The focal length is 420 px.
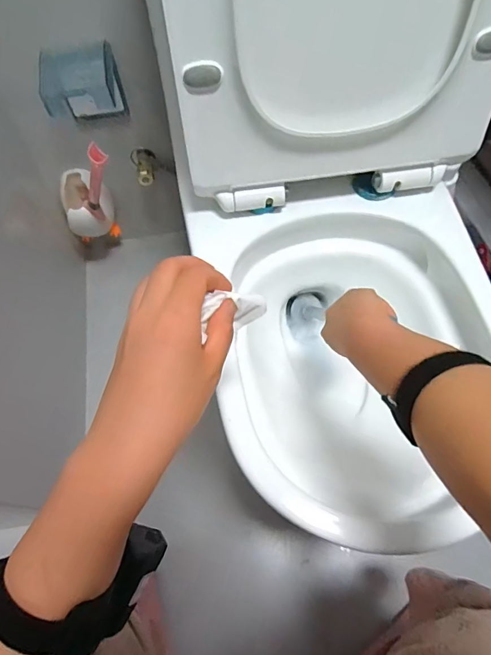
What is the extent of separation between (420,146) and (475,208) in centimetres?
33.1

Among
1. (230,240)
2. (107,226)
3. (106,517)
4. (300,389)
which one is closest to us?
(106,517)

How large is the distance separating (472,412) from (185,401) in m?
0.17

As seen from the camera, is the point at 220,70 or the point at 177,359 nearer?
the point at 177,359

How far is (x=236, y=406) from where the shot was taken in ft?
1.51

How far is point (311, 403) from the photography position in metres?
0.63

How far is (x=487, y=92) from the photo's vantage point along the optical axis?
0.49m

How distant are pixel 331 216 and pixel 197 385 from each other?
0.42m

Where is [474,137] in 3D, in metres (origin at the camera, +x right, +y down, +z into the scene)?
(0.278, -0.229, 0.524)

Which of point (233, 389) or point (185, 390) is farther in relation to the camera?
point (233, 389)

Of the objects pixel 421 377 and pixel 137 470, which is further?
pixel 421 377

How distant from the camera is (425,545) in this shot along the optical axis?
1.330ft

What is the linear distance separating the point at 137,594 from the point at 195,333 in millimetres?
194

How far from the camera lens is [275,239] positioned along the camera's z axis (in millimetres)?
597

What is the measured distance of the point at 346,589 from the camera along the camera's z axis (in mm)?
707

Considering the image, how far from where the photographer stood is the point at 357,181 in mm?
597

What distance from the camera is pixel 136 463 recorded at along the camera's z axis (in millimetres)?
226

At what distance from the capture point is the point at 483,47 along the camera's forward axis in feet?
1.50

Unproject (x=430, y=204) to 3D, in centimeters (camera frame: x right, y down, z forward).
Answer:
(25.3, -16.7, 58.6)

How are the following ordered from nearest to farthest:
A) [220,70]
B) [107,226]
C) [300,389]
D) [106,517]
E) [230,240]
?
1. [106,517]
2. [220,70]
3. [230,240]
4. [300,389]
5. [107,226]

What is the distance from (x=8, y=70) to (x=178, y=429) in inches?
31.70

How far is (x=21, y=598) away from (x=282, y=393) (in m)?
0.43

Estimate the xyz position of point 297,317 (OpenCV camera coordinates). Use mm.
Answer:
(93, -17, 752)
